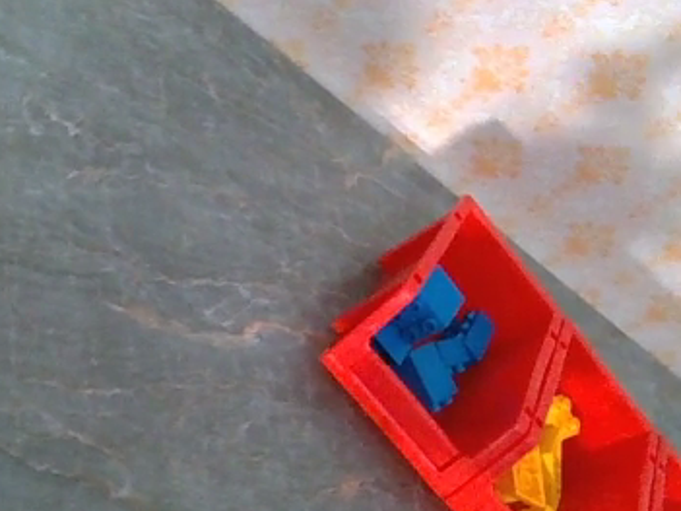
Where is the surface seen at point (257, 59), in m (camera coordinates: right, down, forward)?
(-0.068, -0.157, 0.619)

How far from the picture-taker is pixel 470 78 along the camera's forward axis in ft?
2.276

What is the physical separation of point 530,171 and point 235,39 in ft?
1.033

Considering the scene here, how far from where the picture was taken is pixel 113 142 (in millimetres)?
465

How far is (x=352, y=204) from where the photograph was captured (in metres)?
0.614

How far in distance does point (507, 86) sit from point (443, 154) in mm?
86

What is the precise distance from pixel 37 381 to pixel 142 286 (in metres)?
0.092

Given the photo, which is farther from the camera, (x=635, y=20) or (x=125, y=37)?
(x=635, y=20)

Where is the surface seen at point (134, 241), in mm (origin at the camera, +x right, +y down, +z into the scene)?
(-121, -8, 439)

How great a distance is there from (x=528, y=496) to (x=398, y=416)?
123 mm

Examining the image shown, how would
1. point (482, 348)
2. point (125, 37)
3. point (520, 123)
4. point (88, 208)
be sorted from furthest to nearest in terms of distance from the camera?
point (520, 123) → point (482, 348) → point (125, 37) → point (88, 208)

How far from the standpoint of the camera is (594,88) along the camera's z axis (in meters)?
0.694

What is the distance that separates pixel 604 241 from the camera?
2.682 ft

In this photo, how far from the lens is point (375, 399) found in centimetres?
47.2

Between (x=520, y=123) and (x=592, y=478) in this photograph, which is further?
(x=520, y=123)

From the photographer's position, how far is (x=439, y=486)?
481 millimetres

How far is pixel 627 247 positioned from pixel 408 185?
0.883 ft

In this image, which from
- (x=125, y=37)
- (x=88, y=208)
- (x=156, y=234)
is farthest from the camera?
(x=125, y=37)

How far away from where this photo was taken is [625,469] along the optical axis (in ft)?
1.923

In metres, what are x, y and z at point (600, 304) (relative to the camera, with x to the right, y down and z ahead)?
(0.281, 0.055, 0.878)

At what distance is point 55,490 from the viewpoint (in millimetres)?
334

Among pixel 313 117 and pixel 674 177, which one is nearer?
pixel 313 117

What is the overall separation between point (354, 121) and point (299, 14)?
100 mm
